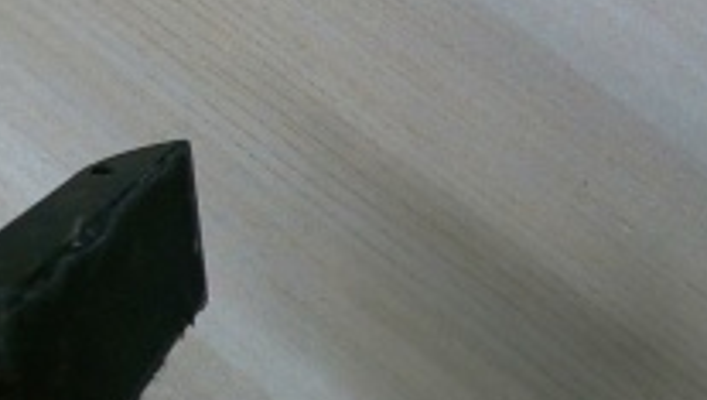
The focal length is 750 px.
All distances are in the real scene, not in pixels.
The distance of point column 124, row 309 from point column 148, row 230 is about 0.008m.
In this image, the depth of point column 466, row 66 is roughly 0.140m.
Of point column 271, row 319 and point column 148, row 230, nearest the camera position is point column 148, row 230.
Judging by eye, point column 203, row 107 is 0.147m from the camera.
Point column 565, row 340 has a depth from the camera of 0.133m.
